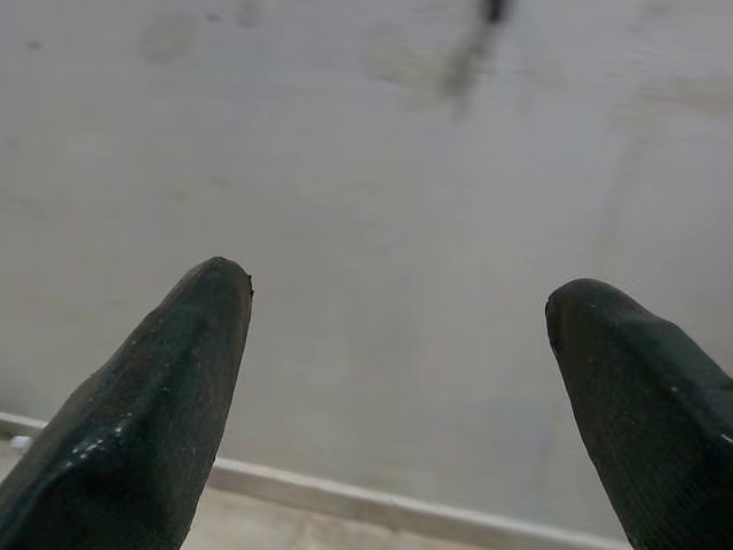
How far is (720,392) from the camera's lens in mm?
61

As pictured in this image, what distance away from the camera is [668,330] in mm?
73

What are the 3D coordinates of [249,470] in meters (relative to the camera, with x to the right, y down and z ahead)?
(-0.221, 0.394, 0.908)

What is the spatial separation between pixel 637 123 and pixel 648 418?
1.652ft

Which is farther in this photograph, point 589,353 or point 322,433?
point 322,433

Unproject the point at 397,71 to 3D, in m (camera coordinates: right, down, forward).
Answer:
(0.037, -0.207, 0.491)

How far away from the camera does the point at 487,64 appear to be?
0.473 m

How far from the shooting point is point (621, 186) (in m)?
0.509

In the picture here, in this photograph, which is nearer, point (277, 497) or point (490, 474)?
point (490, 474)

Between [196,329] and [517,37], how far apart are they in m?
0.485

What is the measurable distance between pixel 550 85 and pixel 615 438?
0.476 m

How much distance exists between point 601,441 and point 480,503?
85.1cm

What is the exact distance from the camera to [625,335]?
0.074 metres

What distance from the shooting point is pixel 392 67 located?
49.0cm

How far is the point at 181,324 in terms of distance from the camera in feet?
0.234

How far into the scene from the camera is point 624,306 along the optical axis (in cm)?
8.1
